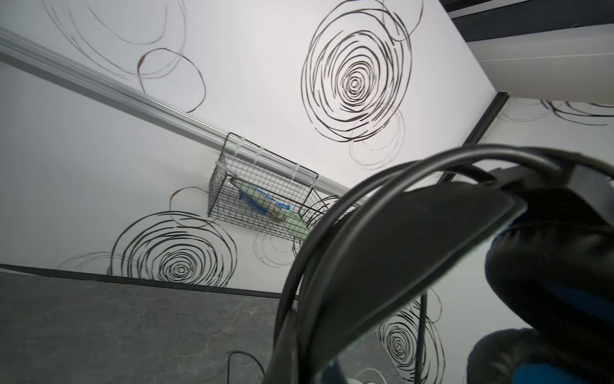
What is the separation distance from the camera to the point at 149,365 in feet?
1.39

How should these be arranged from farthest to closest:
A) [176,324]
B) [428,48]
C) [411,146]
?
1. [411,146]
2. [428,48]
3. [176,324]

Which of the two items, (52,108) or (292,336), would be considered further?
(52,108)

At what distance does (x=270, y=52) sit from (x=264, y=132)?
0.541 ft

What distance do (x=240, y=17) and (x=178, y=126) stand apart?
245 mm

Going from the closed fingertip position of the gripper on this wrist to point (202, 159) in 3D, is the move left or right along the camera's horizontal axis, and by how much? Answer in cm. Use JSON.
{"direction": "left", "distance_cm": 25.2}

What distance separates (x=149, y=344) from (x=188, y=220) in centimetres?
26.7

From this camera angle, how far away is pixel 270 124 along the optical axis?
1.781 feet

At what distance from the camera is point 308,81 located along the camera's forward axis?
0.53 m

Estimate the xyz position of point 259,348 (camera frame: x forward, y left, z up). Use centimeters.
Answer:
(56.4, 11.8, -37.7)

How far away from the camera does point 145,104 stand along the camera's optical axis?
1.350ft

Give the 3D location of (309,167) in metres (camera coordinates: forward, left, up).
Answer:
(0.630, -0.013, 0.076)

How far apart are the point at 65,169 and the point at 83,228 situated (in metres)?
0.14

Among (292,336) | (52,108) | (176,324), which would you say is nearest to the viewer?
(292,336)

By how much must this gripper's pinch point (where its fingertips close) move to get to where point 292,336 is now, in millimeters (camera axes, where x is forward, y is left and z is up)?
(-20, 3, 5)

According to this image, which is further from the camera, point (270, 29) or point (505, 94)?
point (505, 94)

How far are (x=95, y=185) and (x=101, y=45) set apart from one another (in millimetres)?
269

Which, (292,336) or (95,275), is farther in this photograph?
(95,275)

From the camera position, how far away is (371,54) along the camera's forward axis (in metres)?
0.55

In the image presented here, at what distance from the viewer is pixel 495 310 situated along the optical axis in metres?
0.62

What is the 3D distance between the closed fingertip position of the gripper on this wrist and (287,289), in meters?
0.01

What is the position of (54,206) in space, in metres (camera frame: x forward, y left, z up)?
(0.467, 0.546, -0.023)

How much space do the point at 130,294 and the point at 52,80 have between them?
44.4 cm

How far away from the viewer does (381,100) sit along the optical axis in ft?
2.02

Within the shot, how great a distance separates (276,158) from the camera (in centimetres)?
54.8

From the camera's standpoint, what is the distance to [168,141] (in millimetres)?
491

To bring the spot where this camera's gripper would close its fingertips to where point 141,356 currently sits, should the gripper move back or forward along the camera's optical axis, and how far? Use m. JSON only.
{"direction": "forward", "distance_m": 0.336}
